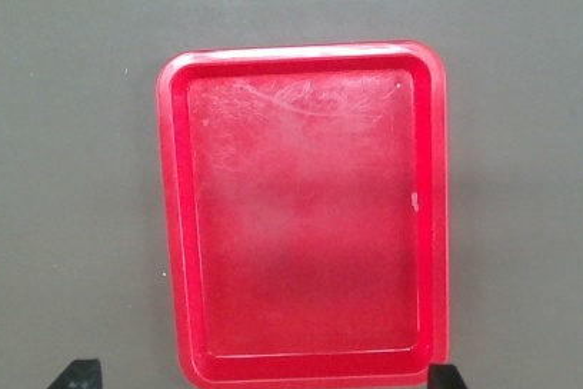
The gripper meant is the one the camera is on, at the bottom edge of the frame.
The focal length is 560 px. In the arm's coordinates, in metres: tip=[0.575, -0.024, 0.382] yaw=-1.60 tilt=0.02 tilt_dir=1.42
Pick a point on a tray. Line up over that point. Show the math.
Tray: pixel (303, 215)
Going straight down, the gripper lands at: (300, 189)
Error right in the image: about 0.003 m
Error up in the image: about -0.025 m
Image right, in the arm's axes = (cos(yaw), sin(yaw)) = (cos(-1.60), sin(-1.60)) = (-0.029, -1.000)
Image up, in the arm's axes = (-sin(yaw), cos(yaw)) = (1.000, -0.029)
Move = error right * image right + error up * image up = 0.003 * (-0.029, -1.000) + (-0.025) * (1.000, -0.029) = (-0.025, -0.002) m
Goal = tip + move = (0.575, -0.024) + (-0.025, -0.002) = (0.550, -0.026) m
Length of the move = sqrt((-0.025)^2 + (-0.002)^2) = 0.025 m
Lined up before moving (within 0.02 m)? 0.025 >= 0.02, so no
